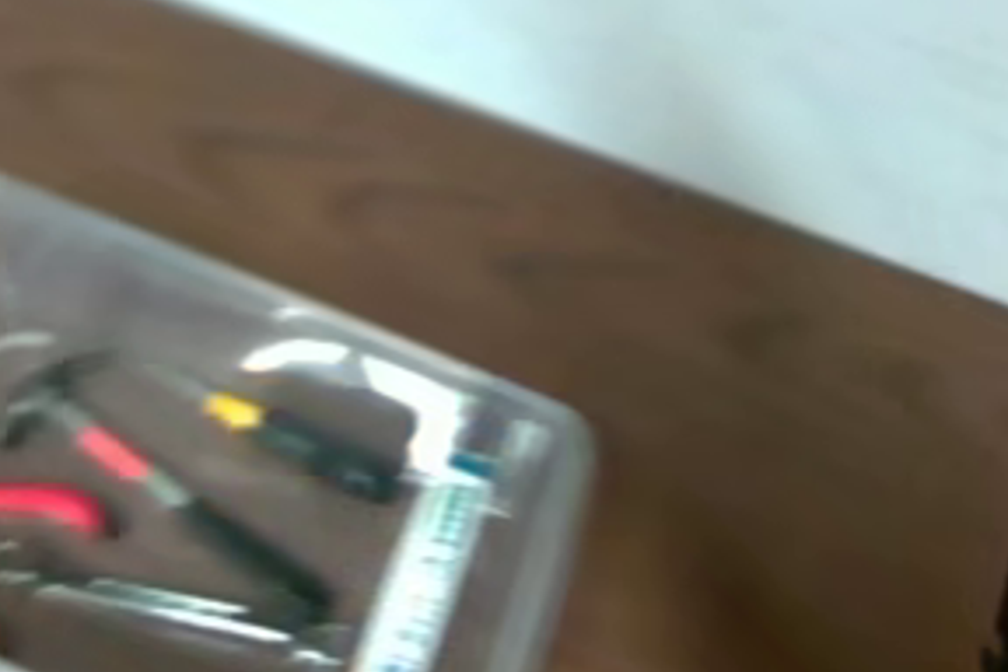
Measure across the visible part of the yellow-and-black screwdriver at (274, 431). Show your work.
Physical size: about 14.2 cm
Opposite edges: (149, 373), (396, 488)
Apparent size = sqrt((396 - 149)^2 + (488 - 373)^2) = 272 px
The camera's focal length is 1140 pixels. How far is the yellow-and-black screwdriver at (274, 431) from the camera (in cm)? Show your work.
Depth = focal length * physical size / apparent size = 1140 * 14.2 / 272 = 59.5 cm
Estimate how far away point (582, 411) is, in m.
0.607
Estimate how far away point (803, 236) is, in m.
0.704
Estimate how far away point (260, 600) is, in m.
0.522
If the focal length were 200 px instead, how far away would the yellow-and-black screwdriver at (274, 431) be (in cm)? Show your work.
Depth = focal length * physical size / apparent size = 200 * 14.2 / 272 = 10.4 cm
